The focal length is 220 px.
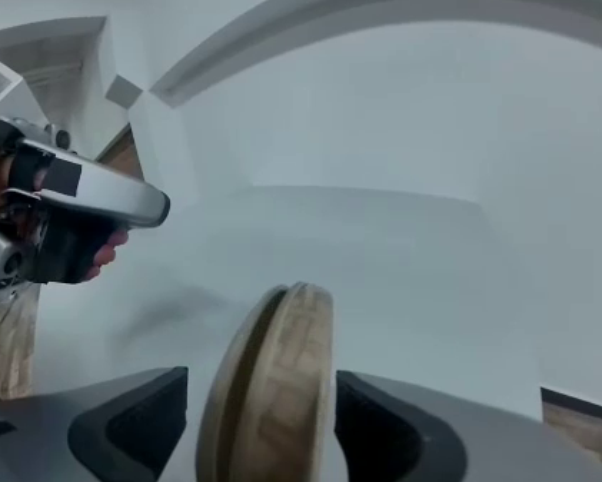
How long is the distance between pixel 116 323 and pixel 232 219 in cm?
45.4

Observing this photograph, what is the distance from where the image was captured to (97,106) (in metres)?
1.806

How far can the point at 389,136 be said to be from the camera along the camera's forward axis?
76.6 cm

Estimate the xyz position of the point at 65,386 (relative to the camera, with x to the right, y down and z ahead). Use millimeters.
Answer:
(-271, 169, 123)

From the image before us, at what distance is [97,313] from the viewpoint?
9.80 inches

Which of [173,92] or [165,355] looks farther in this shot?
[173,92]

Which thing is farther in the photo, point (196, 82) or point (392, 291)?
point (196, 82)

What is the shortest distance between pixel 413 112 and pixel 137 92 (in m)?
1.657

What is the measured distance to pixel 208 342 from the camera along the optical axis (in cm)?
21.4

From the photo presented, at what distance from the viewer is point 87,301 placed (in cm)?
27.9

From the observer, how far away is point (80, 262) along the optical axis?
9.6 cm

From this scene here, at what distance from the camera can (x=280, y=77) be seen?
0.870 meters

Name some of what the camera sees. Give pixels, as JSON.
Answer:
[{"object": "tan oval glasses case", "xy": [272, 408]}]

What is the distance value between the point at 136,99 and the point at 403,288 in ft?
6.362

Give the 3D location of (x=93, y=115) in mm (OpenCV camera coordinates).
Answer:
(-2739, -1914, 1980)

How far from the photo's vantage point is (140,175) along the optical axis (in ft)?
6.814

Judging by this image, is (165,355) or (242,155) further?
(242,155)

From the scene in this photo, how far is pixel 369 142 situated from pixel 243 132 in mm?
661
